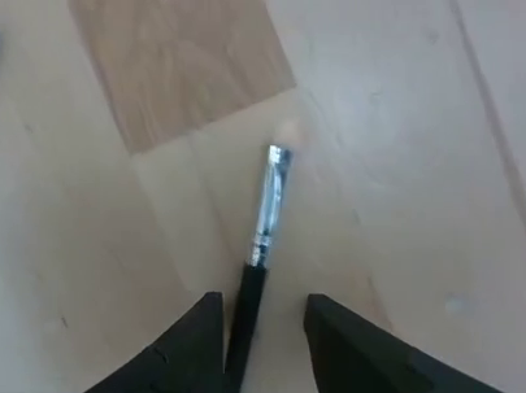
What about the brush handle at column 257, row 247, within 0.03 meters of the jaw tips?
yep
